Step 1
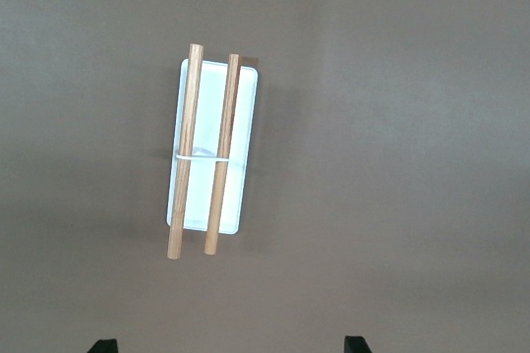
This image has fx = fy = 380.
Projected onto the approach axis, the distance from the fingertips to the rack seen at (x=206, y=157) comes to 284 millimetres.
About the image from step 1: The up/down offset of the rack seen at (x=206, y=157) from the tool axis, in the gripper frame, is 87 millimetres up.
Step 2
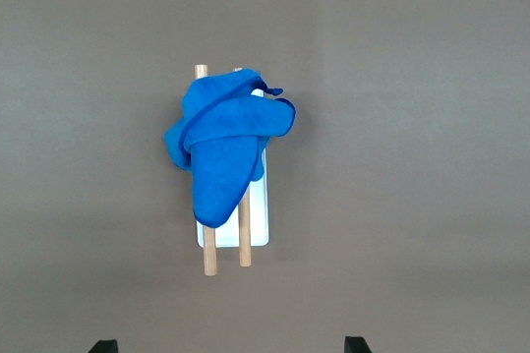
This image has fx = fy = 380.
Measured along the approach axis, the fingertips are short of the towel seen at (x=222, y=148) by 269 millimetres.
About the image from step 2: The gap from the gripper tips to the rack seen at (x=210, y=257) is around 287 millimetres.
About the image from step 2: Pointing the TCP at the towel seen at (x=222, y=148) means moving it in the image up.
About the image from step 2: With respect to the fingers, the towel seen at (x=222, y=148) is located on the left.
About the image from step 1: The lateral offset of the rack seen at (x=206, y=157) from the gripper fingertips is 49 millimetres to the left.
